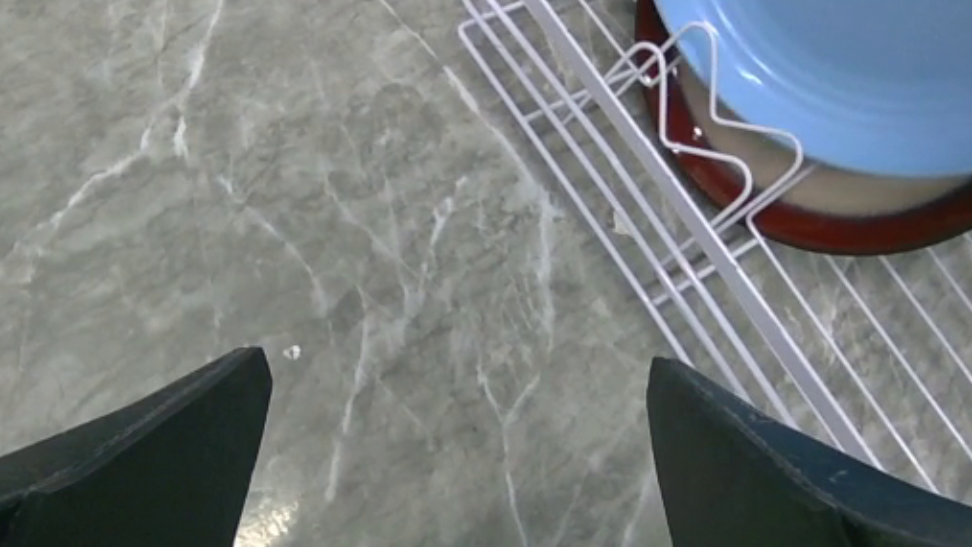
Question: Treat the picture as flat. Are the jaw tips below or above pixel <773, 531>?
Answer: Above.

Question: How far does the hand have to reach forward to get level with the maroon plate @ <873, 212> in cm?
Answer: 16.5 cm.

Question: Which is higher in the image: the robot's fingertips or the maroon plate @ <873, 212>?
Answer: The maroon plate @ <873, 212>.

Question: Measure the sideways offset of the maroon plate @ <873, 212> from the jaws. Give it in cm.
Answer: 18.2 cm to the right.

